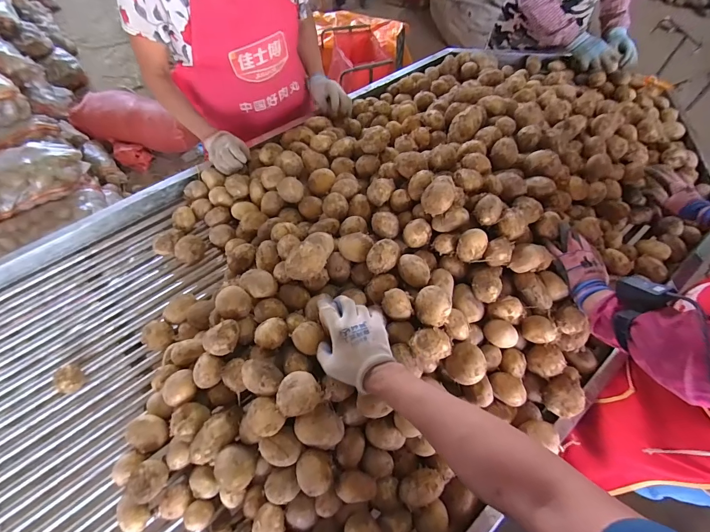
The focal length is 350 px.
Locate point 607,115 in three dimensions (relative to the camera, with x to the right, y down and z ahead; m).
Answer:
(0.652, -0.389, 0.895)

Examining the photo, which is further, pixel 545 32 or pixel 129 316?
pixel 545 32

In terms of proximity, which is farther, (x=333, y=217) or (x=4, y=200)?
(x=4, y=200)

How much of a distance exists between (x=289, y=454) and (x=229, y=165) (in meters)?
0.671

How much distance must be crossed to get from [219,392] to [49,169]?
4.724 ft

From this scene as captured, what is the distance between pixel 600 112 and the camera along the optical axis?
92.3 centimetres

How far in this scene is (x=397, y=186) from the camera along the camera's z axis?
0.774 meters

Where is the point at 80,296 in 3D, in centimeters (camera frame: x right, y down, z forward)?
(-61.7, 6.8, 77.8)

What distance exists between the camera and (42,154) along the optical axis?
1404 mm

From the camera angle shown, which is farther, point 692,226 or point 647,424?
point 692,226

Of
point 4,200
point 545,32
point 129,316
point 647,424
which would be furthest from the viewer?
point 4,200

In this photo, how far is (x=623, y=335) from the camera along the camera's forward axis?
0.514 meters

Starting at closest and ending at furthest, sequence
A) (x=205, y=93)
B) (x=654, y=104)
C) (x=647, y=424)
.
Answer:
(x=647, y=424), (x=205, y=93), (x=654, y=104)

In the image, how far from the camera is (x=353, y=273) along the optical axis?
68.1 cm

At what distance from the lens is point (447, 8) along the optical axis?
7.313 ft

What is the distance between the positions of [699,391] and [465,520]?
14.30 inches

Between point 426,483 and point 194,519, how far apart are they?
0.363 metres

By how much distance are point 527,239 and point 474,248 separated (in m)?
0.163

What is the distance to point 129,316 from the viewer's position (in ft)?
2.494

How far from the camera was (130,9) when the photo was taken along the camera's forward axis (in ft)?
2.535

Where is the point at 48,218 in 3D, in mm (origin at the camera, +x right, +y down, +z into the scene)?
(-1271, -198, 1439)

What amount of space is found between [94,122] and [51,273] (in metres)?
1.557

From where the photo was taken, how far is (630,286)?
515mm
